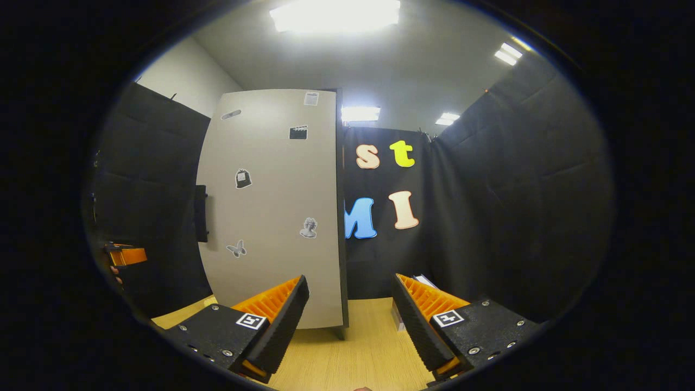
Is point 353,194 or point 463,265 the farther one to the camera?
point 353,194

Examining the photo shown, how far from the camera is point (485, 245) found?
0.633 meters

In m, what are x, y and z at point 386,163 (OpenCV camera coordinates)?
(0.279, -0.302, 1.242)

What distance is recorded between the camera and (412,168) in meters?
1.232

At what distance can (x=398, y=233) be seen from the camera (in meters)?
1.063

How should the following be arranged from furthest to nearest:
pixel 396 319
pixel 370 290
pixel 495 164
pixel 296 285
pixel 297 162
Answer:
pixel 370 290
pixel 495 164
pixel 396 319
pixel 297 162
pixel 296 285

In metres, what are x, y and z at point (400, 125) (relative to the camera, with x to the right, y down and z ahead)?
(1.050, -1.685, 3.094)

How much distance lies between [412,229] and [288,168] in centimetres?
94.8

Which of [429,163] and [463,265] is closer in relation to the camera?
[463,265]

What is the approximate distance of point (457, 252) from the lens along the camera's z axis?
2.699 feet

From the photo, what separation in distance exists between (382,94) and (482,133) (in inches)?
81.15

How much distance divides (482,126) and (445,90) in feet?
6.298

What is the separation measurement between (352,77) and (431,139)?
1.495 meters

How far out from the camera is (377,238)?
1.060m

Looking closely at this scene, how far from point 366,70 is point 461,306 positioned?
2492 millimetres

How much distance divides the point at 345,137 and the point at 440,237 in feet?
3.533

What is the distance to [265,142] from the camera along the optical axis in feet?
1.117

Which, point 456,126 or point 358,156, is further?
point 358,156

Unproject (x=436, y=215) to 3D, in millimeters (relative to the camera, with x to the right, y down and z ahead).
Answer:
(568, 119, 1024)

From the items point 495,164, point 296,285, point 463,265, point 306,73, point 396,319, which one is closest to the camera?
point 296,285

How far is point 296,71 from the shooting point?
5.280ft

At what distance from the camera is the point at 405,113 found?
2621 mm

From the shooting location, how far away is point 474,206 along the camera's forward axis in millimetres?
765
